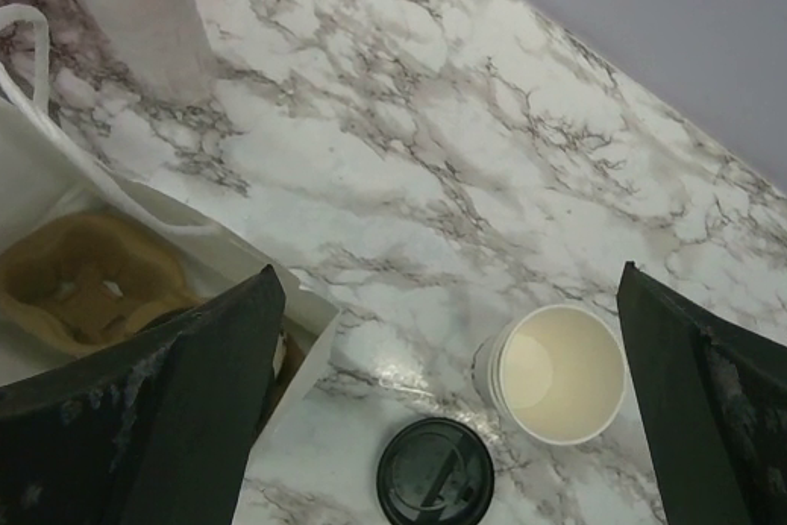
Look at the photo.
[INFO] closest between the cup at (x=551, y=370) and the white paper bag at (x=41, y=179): The white paper bag.
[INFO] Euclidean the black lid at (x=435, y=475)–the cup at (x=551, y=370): 12.5 cm.
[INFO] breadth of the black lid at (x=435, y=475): 9.1 cm.
